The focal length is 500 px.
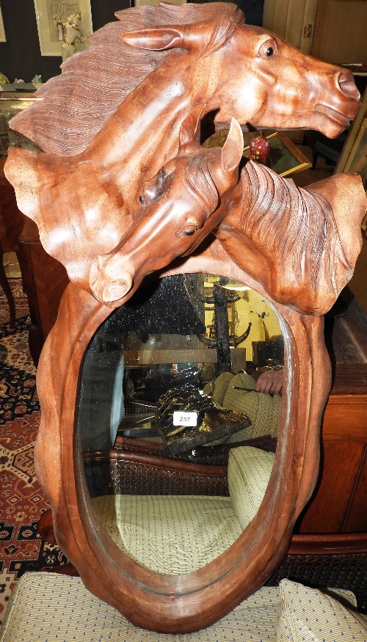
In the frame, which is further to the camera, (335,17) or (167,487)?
(335,17)

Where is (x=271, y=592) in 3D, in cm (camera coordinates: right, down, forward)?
(16, 50, 91)

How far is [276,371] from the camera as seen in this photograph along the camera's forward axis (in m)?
0.74

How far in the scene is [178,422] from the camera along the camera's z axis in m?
0.81

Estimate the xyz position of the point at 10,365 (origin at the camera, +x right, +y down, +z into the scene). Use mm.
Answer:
(-764, 198, 2195)

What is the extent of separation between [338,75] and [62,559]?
1369mm

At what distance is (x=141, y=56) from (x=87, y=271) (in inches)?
8.8

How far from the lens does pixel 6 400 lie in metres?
2.00

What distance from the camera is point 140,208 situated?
0.51 metres

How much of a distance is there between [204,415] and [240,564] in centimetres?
25

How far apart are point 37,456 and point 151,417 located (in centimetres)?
19

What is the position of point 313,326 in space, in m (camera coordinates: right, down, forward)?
(0.17, 0.01, 0.67)

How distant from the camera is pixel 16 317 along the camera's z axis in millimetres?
2543

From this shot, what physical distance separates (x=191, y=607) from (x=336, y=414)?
0.40 meters

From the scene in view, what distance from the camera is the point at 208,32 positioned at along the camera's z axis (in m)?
0.48

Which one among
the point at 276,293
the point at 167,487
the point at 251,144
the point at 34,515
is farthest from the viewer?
the point at 251,144

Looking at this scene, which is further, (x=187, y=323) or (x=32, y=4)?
(x=32, y=4)

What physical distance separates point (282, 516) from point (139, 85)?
64 centimetres

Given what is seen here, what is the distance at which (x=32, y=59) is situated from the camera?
3.25 m

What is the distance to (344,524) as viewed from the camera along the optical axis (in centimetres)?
94

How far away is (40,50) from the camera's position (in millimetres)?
3230

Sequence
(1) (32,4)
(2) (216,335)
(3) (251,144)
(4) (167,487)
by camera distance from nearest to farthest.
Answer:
(2) (216,335) → (4) (167,487) → (3) (251,144) → (1) (32,4)

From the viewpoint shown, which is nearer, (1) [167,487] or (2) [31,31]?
(1) [167,487]
